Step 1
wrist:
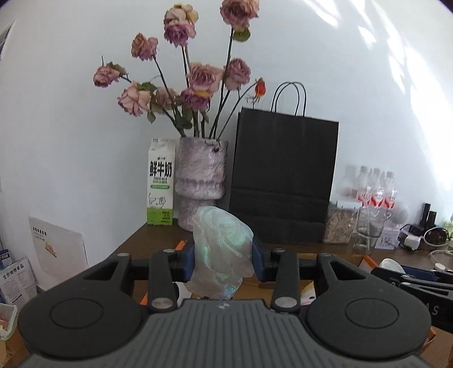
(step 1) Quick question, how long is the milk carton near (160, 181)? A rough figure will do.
0.24 m
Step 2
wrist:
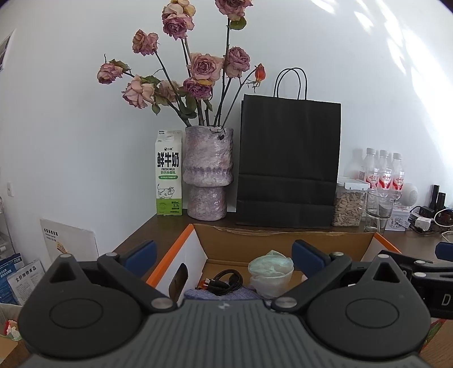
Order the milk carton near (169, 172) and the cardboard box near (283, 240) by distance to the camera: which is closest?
the cardboard box
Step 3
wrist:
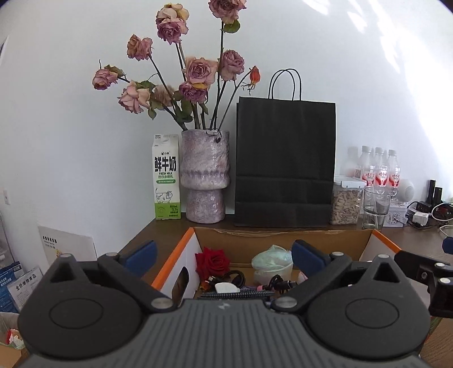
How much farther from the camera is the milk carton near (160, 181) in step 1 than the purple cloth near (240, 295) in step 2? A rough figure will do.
0.28 m
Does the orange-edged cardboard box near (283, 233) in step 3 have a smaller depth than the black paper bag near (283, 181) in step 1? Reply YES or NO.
YES
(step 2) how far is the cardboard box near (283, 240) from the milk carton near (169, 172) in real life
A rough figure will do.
0.35 m
